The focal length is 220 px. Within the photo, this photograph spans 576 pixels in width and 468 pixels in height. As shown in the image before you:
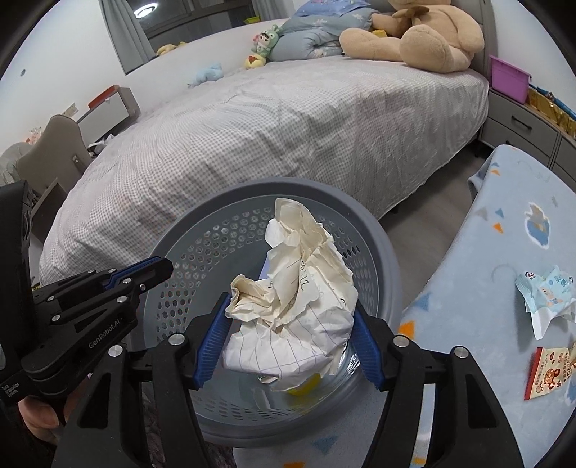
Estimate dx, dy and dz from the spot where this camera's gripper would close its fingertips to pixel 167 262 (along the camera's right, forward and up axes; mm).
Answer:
(-101, 35, 19)

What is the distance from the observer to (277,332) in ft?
0.317

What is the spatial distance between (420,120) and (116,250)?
2.449 feet

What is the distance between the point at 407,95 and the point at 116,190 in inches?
25.68

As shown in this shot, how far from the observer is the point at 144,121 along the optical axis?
2.533 ft

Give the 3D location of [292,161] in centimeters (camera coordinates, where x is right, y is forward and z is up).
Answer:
(0.6, 36.5, 13.8)

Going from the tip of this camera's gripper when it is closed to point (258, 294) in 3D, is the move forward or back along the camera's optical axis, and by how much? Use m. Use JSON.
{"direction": "back", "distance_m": 0.024}

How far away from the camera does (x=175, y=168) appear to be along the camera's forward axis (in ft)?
0.982

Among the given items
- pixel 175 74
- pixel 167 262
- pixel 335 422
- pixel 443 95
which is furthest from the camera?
pixel 175 74

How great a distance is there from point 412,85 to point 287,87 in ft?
1.058

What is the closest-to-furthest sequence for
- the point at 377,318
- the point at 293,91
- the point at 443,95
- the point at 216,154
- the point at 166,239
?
the point at 377,318 < the point at 166,239 < the point at 216,154 < the point at 293,91 < the point at 443,95

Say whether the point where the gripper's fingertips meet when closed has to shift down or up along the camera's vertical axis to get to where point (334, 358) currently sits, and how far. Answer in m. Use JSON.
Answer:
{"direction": "down", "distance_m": 0.020}

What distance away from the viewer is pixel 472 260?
0.156 meters

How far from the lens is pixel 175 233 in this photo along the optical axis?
0.247m

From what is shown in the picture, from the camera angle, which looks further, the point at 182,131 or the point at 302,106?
the point at 182,131

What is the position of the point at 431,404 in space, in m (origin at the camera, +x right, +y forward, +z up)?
(0.103, 0.100, -0.116)

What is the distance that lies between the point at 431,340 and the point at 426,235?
2.189 feet

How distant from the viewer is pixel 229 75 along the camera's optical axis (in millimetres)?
1175

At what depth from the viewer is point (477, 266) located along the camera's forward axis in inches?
5.97

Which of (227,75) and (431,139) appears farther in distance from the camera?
(227,75)

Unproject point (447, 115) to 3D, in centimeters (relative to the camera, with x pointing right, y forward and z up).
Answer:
(51.9, 49.2, 41.1)

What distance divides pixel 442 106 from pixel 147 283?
809mm

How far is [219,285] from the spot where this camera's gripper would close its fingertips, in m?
0.216

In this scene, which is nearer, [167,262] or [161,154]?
[167,262]

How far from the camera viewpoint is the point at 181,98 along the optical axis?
873mm

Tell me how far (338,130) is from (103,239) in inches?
18.17

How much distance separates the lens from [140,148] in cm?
38.8
